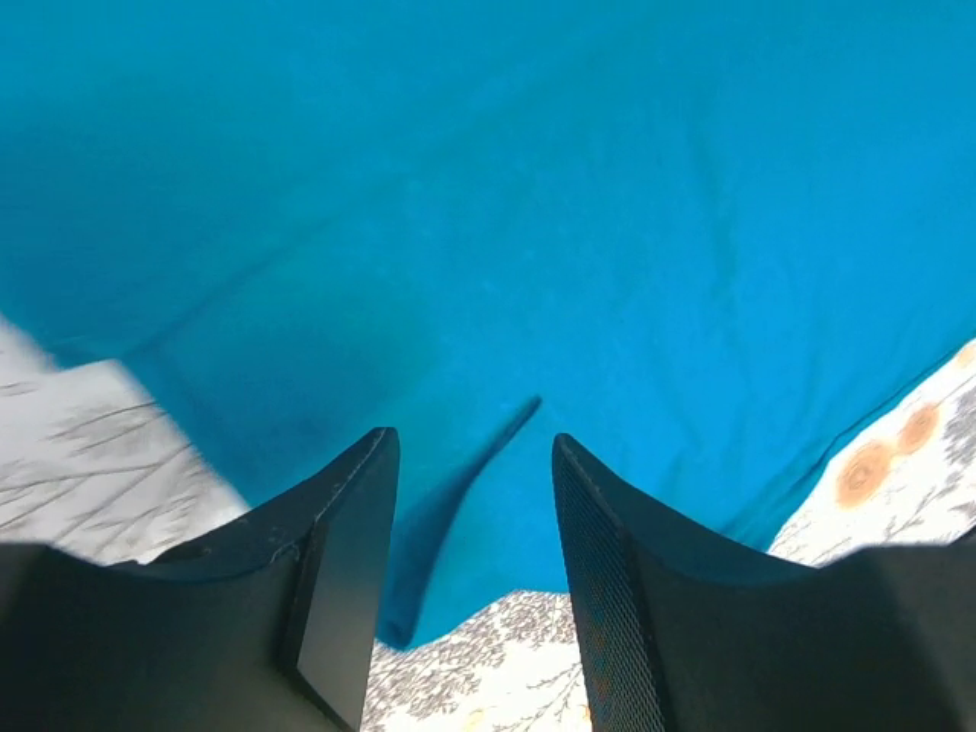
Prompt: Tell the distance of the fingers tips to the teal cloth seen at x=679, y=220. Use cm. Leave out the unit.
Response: 11.3

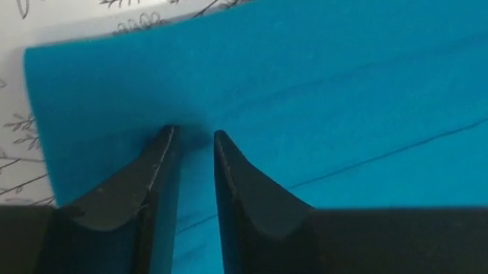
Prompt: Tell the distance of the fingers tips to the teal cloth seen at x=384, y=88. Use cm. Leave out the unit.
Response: 8.8

